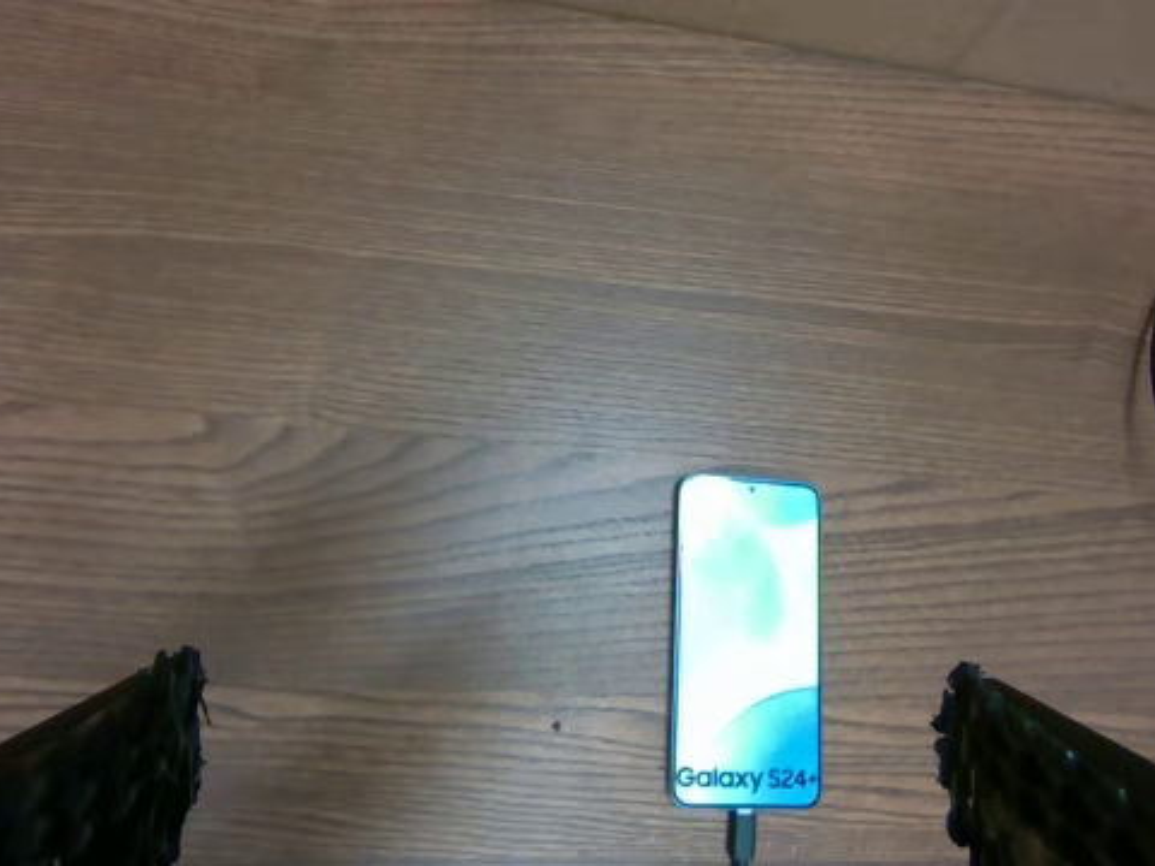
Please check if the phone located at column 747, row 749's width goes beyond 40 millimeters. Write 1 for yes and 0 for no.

1

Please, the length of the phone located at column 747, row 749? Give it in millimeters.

157 millimeters

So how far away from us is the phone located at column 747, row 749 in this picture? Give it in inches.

14.6 inches

